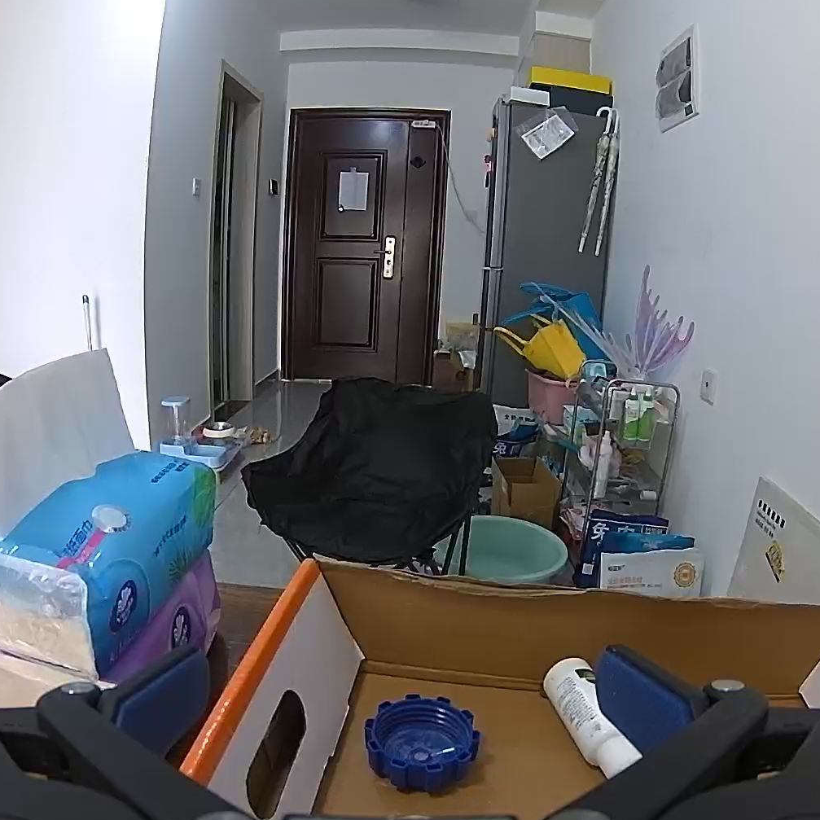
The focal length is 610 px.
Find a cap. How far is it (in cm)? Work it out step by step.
Pixel: (423, 742)
Endpoints: (364, 737), (478, 748)
Size in pixels = sqrt((478 - 364)**2 + (748 - 737)**2) = 115 px
True size ~ 5.2 cm
Distance = focal length * true size / size in pixels = 610 * 5.2 / 115 = 27.6 cm
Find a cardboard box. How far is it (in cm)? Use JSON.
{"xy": [350, 639], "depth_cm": 33.1}
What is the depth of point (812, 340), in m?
1.039
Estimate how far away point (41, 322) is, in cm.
226.8
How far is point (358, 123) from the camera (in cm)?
381.4
